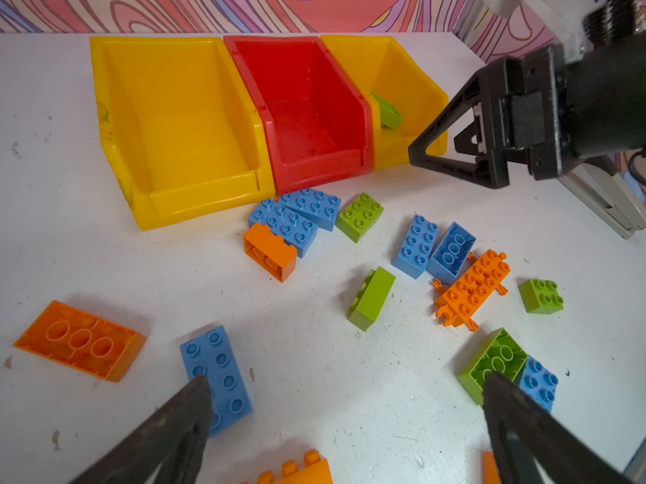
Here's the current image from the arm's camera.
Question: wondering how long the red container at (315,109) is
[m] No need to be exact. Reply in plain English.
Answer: The physical length of the red container at (315,109) comes to roughly 0.19 meters.

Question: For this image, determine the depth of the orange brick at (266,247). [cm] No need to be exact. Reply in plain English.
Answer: In camera coordinates, the orange brick at (266,247) has a depth of 24 centimeters.

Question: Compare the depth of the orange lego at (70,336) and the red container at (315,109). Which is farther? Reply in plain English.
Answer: Of the pair the orange lego at (70,336) and the red container at (315,109), the one farther out is the red container.

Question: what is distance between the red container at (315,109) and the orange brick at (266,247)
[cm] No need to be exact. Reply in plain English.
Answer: Measured in 3D, the distance from the red container at (315,109) to the orange brick at (266,247) is 24 centimeters.

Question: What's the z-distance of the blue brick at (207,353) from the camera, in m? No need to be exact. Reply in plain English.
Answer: The blue brick at (207,353) has a depth from the camera of 0.20 meters.

